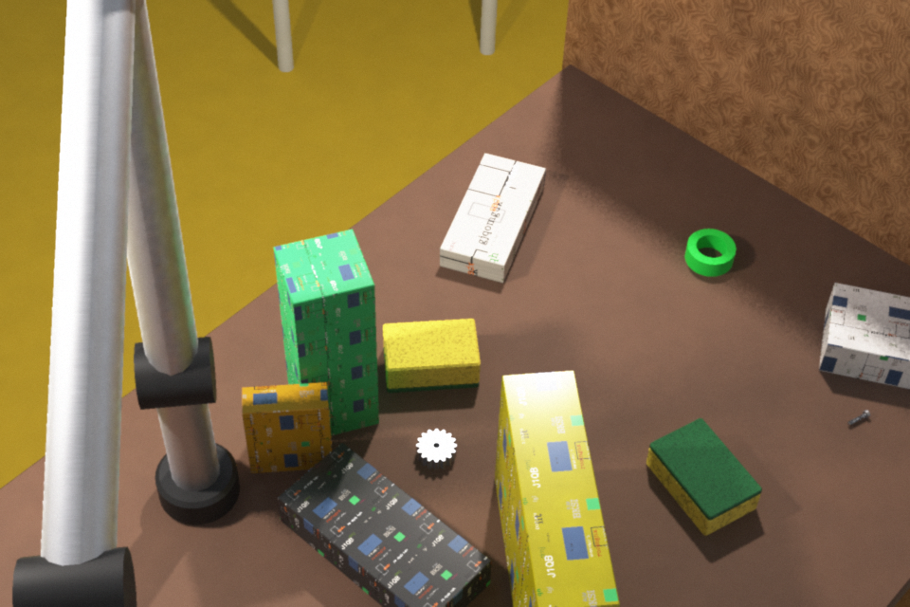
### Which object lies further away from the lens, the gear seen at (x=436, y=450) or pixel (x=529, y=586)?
gear seen at (x=436, y=450)

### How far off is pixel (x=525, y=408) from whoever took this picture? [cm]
123

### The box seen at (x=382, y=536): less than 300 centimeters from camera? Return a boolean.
True

